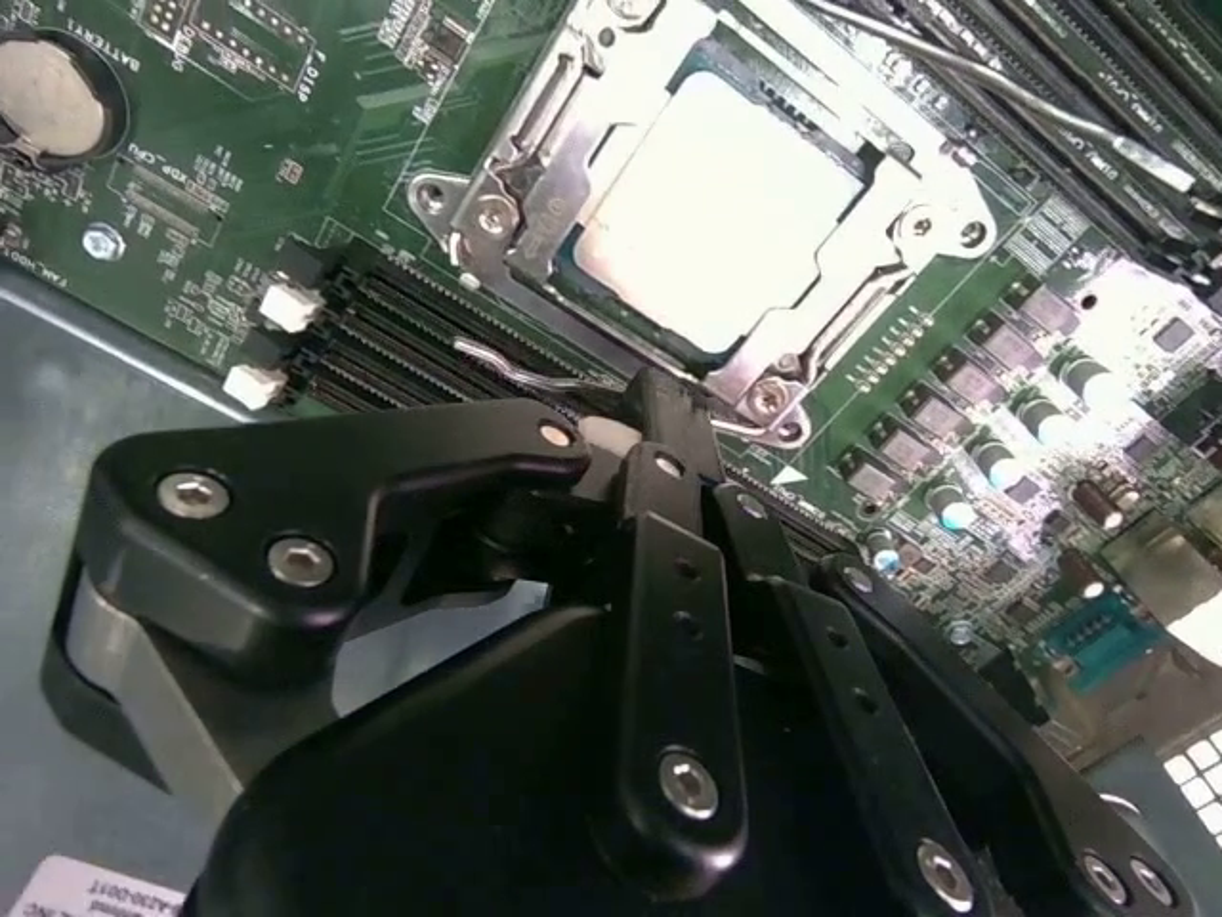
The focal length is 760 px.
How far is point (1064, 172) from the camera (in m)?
0.15
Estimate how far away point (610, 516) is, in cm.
11.3
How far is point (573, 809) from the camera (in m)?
0.06
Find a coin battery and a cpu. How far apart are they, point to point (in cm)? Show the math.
Coin battery: pixel (48, 98), depth ≈ 13.9 cm
Cpu: pixel (736, 213), depth ≈ 14.6 cm
Gap across the image ≈ 13.0 cm
Depth gap = 14.6 - 13.9 = 0.7 cm
Straight-line distance = √(gap across the image² + depth gap²) = √(13.0² + 0.7²) = 13.0 cm
